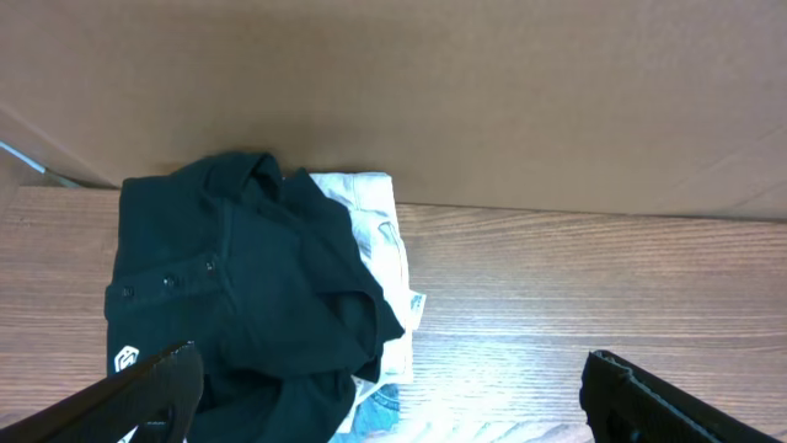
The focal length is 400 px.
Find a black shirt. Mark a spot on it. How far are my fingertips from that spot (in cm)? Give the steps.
Where the fingertips would meet: pixel (390, 363), depth ≈ 9.5 cm
Black shirt: pixel (247, 283), depth ≈ 30.5 cm
Forward = object depth - fingertip depth = 30.5 - 9.5 = 21.0 cm
Right of the fingertips ≈ -11.1 cm
Down from the fingertips ≈ 1.3 cm
Straight-line distance = sqrt(forward^2 + right^2 + down^2) = sqrt(21.0^2 + (-11.1)^2 + 1.3^2) = 23.8 cm
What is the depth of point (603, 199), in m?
0.491
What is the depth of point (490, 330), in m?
0.459
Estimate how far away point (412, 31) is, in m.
0.258
